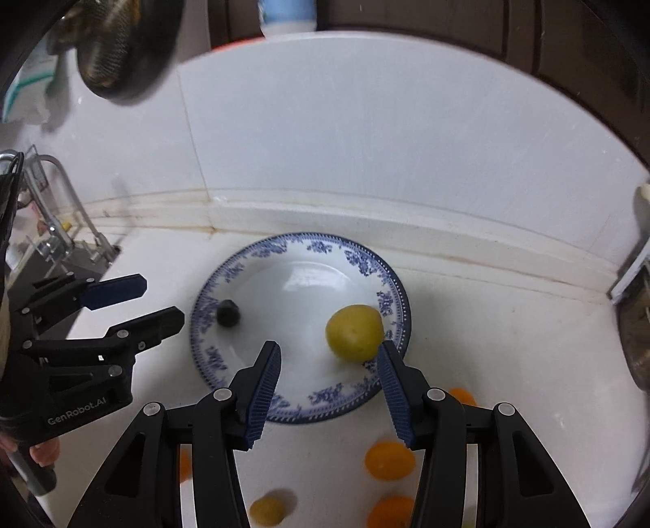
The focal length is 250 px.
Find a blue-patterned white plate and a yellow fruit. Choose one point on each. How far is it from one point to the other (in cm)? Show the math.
Blue-patterned white plate: pixel (301, 284), depth ~ 26.9 cm
Yellow fruit: pixel (354, 333), depth ~ 18.5 cm
Offset in the image plane ~ 6.1 cm
Depth offset = 26.9 - 18.5 = 8.4 cm
Distance = sqrt(offset in the image plane**2 + depth offset**2) = sqrt(6.1**2 + 8.4**2) = 10.4 cm
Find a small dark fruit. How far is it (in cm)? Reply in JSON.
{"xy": [228, 313], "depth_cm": 22.5}
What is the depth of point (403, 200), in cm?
26.9
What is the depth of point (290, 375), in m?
0.204
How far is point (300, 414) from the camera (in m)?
0.173
